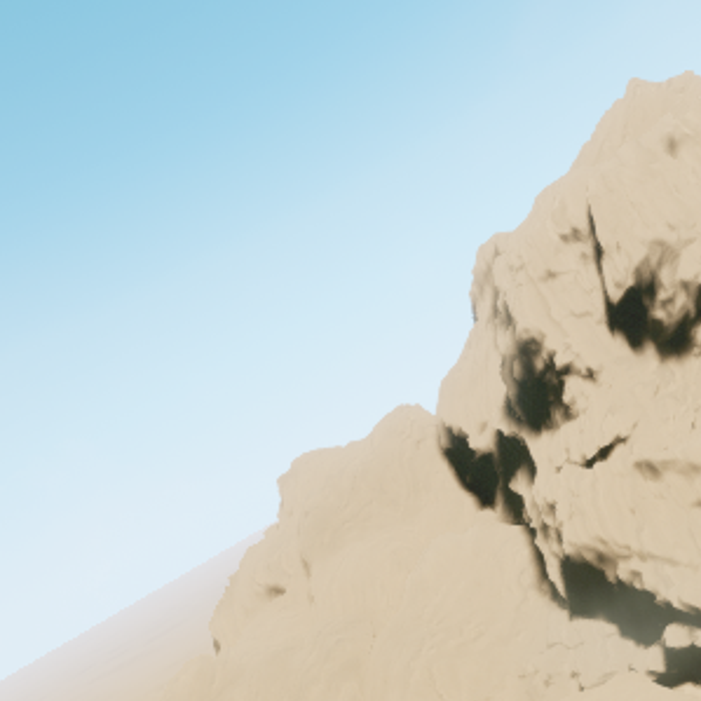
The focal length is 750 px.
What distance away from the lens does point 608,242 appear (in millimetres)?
63080

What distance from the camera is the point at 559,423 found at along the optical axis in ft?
231

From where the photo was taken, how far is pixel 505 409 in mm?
78948

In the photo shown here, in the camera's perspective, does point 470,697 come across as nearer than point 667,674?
No

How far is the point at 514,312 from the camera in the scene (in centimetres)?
6736

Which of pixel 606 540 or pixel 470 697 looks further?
pixel 470 697

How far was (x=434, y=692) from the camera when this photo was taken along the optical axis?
235ft

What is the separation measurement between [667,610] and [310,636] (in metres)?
35.4

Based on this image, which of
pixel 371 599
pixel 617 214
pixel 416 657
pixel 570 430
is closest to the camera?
pixel 617 214

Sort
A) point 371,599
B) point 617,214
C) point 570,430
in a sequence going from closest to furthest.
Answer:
point 617,214 → point 570,430 → point 371,599

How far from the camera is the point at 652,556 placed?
61659mm

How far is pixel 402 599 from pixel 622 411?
34079mm

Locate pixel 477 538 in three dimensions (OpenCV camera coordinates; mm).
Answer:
(12943, 18130, 82307)

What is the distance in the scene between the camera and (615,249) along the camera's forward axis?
63.3 metres

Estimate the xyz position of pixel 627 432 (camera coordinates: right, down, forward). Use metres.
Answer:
(22.99, 6.05, 65.12)

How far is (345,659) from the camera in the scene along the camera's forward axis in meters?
76.9

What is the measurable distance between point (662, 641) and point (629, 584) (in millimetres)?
4904

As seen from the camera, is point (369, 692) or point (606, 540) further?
point (369, 692)

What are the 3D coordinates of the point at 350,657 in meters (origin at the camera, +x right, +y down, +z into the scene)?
(-0.08, 27.51, 76.99)

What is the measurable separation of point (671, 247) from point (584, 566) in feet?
90.7

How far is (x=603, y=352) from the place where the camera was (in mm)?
66212

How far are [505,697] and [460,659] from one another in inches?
176

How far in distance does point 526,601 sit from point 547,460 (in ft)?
46.6
